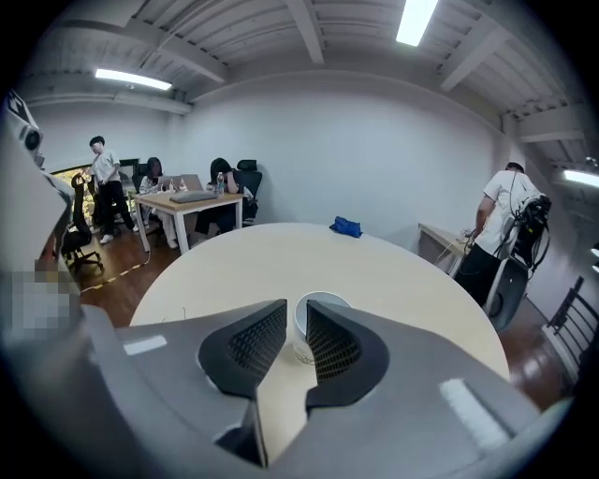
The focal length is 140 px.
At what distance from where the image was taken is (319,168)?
1640mm

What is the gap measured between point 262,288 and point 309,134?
1.857m

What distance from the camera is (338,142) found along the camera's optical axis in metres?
1.464

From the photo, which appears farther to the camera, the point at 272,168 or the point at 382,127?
the point at 272,168

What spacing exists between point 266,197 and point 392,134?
1828 mm

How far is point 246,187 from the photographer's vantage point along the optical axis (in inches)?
70.54

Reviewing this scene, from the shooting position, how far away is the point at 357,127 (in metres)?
1.333

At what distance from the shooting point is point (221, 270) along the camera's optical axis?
30.3 cm

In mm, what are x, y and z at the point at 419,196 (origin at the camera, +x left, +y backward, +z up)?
(-1426, -1357, 469)

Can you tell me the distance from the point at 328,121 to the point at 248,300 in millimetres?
1945

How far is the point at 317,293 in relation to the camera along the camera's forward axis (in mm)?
163

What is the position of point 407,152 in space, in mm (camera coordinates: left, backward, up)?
(-1232, -1249, 958)

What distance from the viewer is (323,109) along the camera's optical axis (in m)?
1.358

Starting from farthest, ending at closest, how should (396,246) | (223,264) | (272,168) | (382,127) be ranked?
1. (272,168)
2. (382,127)
3. (396,246)
4. (223,264)

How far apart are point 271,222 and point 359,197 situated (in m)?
1.281

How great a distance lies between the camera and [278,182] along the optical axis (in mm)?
1856

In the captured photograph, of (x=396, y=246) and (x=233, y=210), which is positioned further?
(x=233, y=210)
